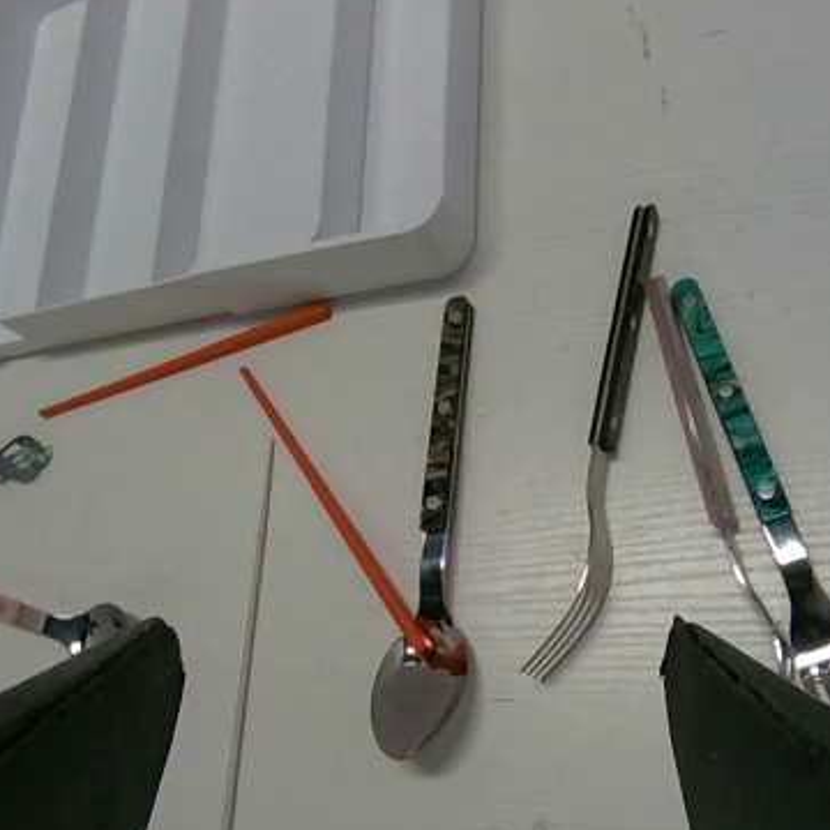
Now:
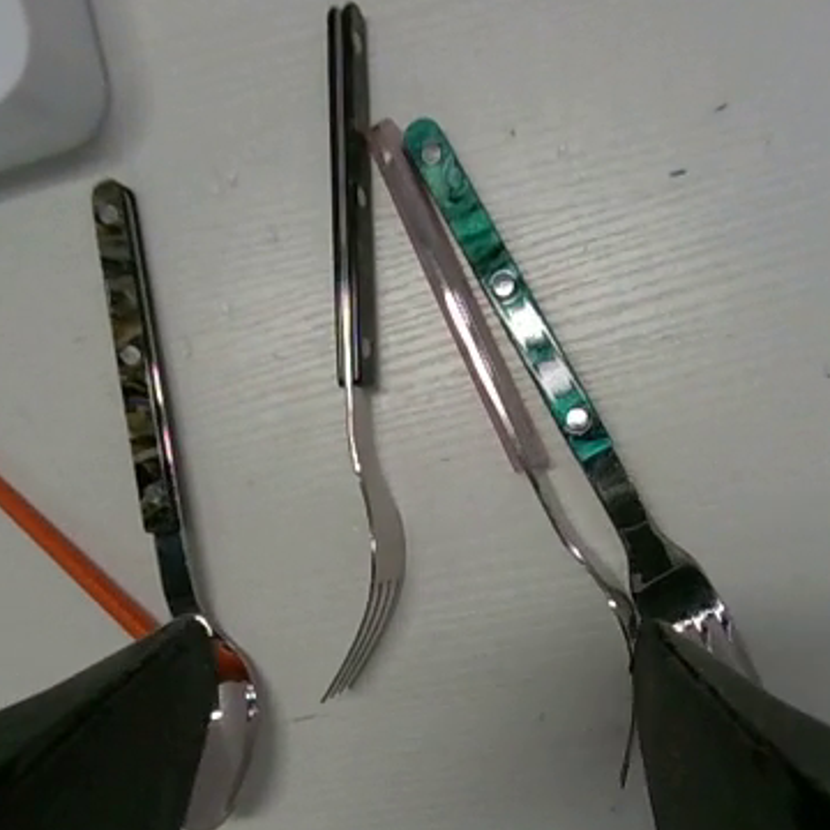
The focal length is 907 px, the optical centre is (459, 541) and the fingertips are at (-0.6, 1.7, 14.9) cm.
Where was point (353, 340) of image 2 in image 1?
[605, 414]
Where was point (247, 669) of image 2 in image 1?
[466, 651]
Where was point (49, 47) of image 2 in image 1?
[448, 207]
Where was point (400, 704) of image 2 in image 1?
[579, 699]
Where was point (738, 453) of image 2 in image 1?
out of view
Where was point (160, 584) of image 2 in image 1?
[416, 576]
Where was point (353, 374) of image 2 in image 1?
[600, 437]
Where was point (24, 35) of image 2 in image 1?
[439, 195]
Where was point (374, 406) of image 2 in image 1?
[611, 469]
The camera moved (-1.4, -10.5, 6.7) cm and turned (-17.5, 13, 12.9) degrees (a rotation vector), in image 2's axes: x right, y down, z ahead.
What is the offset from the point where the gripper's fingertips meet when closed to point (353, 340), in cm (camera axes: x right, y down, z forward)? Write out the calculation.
In image 1: (605, 414)
Lens distortion: small
Corrected for the turn = (605, 414) rotated by (17.5, -13, -12.9) degrees = (334, 103)
Disparity in y = 103 - 340 = -237 px
Pixels from centre = 103 - 541 = -438 px
Depth = (focal length * move down - pixels from centre * move ahead) / disparity = (907 * (-10.5) - (-438) * 6.7) / (-237) = (-9523.5 - (-2934.6)) / (-237) = -6588.9 / (-237) = 27.8 cm
Right of the camera = (x - centre x) * depth / focal length = (353 - 459) * 27.8 / 907 = -3.2 cm
Down from the camera = (y - centre y) * depth / focal length = (340 - 541) * 27.8 / 907 = -6.2 cm
From the fingertips = (right, down, depth) - fingertips = (-3.2, -6.2, 27.8) - (-0.6, 1.7, 14.9) = (-2.6, -7.9, 12.9) cm
Between the fingers? no
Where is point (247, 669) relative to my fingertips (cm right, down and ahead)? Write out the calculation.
In image 1: (466, 651)
Lens distortion: small
Corrected for the turn = (466, 651) rotated by (17.5, -13, -12.9) degrees = (250, 392)
Disparity in y = 392 - 669 = -277 px
Pixels from centre = 392 - 541 = -149 px
Depth = (focal length * move down - pixels from centre * move ahead) / disparity = (907 * (-10.5) - (-149) * 6.7) / (-277) = (-9523.5 - (-998.3)) / (-277) = -8525.2 / (-277) = 30.8 cm
Right of the camera = (x - centre x) * depth / focal length = (247 - 459) * 30.8 / 907 = -7.2 cm
Down from the camera = (y - centre y) * depth / focal length = (669 - 541) * 30.8 / 907 = 4.3 cm
From the fingertips = (right, down, depth) - fingertips = (-7.2, 4.3, 30.8) - (-0.6, 1.7, 14.9) = (-6.6, 2.6, 15.9) cm
Between the fingers? no
